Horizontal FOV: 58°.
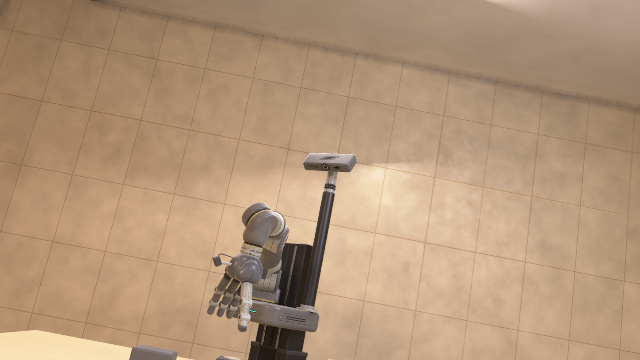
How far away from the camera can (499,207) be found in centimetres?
344.9

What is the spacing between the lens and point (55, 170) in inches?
131.60

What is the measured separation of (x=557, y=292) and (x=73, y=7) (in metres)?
3.405

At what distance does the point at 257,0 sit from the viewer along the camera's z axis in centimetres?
321.1

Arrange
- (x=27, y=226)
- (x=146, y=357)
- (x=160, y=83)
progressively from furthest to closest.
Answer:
(x=160, y=83)
(x=27, y=226)
(x=146, y=357)

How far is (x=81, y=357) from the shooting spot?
5.144 feet

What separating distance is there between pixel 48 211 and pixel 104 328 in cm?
74.7

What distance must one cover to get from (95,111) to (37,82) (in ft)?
1.306

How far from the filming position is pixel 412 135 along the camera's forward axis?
351.6cm

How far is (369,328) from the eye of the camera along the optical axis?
127.97 inches

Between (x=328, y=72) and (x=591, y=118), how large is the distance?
168.0cm

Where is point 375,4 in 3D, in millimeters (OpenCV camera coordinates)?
(293, -926, 3026)

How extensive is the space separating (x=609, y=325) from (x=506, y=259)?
27.37 inches

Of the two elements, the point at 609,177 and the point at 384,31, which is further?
the point at 609,177

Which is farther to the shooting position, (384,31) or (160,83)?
(160,83)

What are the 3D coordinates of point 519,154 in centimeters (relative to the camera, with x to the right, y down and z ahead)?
(122.7, -15.7, 352.9)

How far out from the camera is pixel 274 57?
3.575 metres

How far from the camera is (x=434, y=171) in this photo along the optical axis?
3.474 metres

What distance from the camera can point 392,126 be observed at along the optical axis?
11.553 ft

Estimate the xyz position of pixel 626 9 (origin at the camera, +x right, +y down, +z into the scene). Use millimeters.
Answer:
(1426, -793, 2669)

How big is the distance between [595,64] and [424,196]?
1.201 meters

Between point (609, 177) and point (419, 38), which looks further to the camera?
point (609, 177)

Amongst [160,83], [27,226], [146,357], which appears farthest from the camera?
[160,83]
